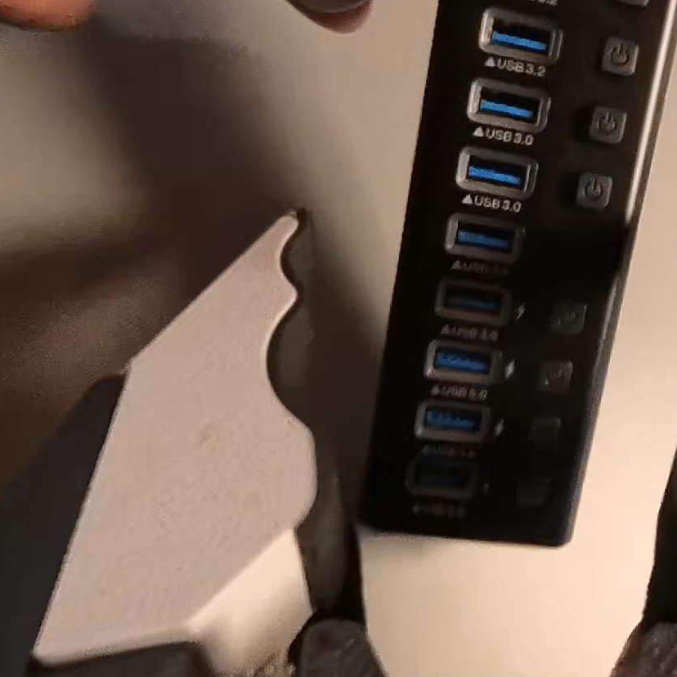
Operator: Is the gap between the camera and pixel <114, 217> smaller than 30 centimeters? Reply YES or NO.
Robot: YES
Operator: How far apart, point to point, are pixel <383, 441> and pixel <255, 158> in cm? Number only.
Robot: 9.1
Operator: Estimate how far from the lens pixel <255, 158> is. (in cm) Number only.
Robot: 19.1
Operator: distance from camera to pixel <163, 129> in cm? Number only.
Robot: 18.7
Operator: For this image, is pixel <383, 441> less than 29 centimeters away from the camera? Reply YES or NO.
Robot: YES
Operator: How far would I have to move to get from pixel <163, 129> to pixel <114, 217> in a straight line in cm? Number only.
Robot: 2.8
